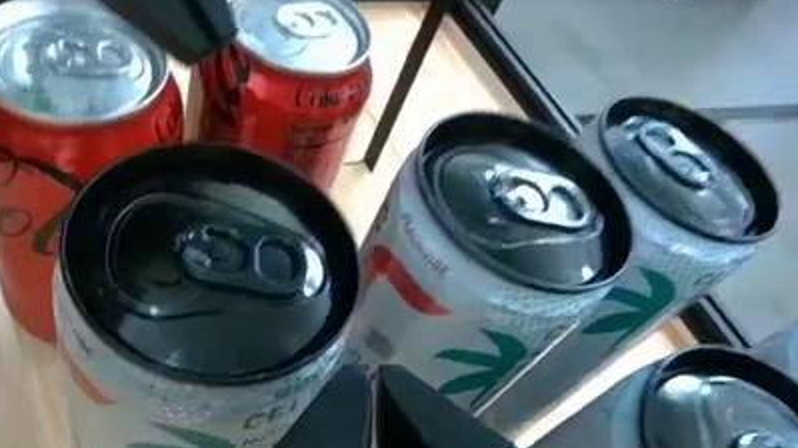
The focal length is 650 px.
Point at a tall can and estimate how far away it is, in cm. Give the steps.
Location: (209, 275)
Edge pixels: (62, 354), (350, 313)
Apparent size = √((350 - 62)² + (354 - 313)²) = 291 px
True size ≈ 5.2 cm
Depth = focal length × true size / apparent size = 650 × 5.2 / 291 = 11.6 cm
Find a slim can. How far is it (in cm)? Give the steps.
Location: (497, 245)
Edge pixels: (382, 209), (586, 311)
Apparent size = √((586 - 382)² + (311 - 209)²) = 228 px
True size ≈ 5.0 cm
Depth = focal length × true size / apparent size = 650 × 5.0 / 228 = 14.3 cm
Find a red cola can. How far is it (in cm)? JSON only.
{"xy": [289, 79], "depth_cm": 20.8}
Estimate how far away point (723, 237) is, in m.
0.162
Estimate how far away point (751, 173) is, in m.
0.181
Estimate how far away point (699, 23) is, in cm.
268.4
